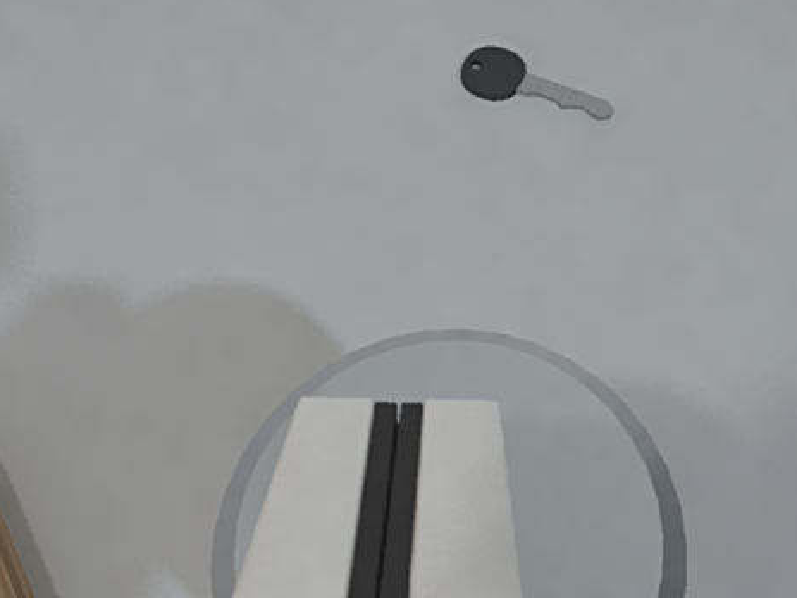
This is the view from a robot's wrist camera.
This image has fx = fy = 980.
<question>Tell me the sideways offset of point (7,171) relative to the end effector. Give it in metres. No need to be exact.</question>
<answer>For the fingers to line up with point (7,171), the hand should shift 0.15 m left.</answer>
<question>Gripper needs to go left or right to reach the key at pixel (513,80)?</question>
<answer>The key at pixel (513,80) lies to the gripper's right.</answer>
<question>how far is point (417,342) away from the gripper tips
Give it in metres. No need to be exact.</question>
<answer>Straight-line range from the fingertips to point (417,342): 0.05 m.</answer>
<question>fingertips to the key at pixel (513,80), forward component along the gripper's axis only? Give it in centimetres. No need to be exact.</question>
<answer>The key at pixel (513,80) lies ahead of the gripper tips, along the gripper axis, by 24 cm.</answer>
